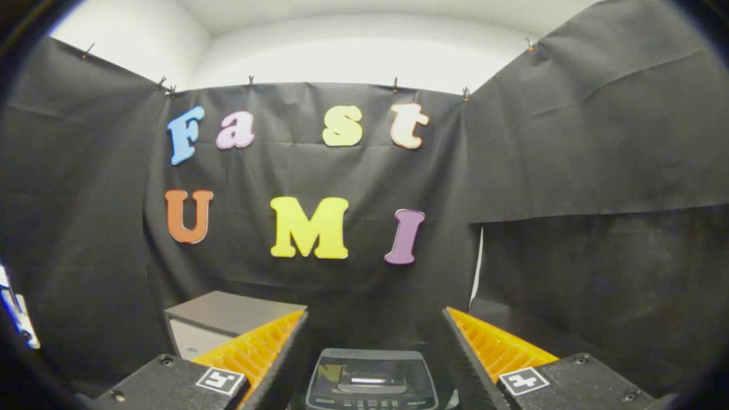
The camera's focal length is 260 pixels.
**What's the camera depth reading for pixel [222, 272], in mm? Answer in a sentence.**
Seen from the camera, pixel [222, 272] lies at a depth of 1093 millimetres.

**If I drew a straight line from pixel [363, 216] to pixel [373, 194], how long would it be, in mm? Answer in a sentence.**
Taking depth into account, pixel [363, 216] and pixel [373, 194] are 113 millimetres apart.

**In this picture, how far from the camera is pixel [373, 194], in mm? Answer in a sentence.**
The distance between the lens and pixel [373, 194] is 1129 millimetres.

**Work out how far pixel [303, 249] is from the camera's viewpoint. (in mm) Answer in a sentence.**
In this image, the depth of pixel [303, 249] is roughly 1118 millimetres.

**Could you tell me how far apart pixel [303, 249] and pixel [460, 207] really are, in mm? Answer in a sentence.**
Measured point to point, pixel [303, 249] and pixel [460, 207] are 728 millimetres apart.

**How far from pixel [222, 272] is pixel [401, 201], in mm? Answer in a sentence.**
As the crow flies, pixel [401, 201] to pixel [222, 272] is 933 millimetres.

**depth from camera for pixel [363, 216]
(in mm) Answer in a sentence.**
The z-distance from the camera to pixel [363, 216] is 1137 millimetres.

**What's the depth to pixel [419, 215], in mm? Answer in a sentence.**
Pixel [419, 215] is at a depth of 1146 millimetres.

